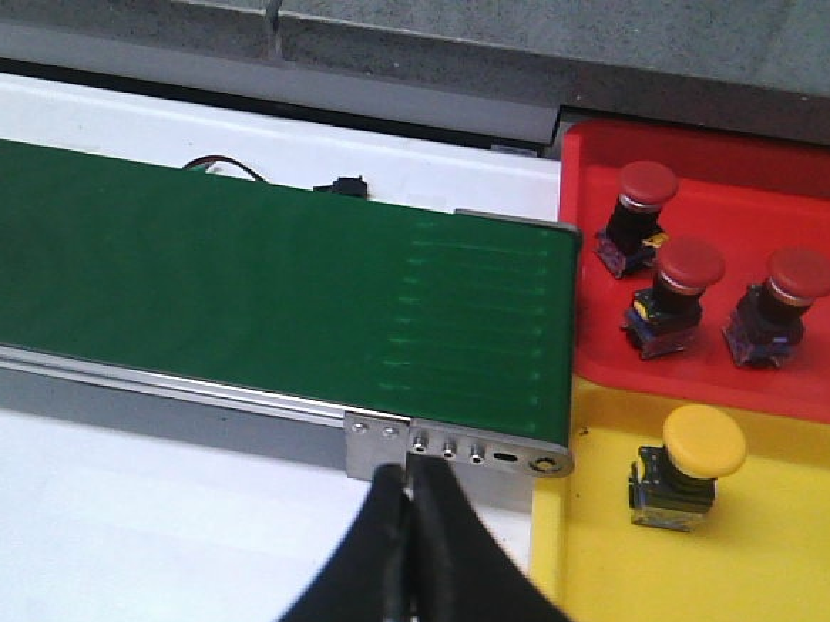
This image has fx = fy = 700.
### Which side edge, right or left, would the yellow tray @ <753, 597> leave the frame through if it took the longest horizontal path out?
left

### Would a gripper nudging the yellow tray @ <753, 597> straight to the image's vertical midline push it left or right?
left

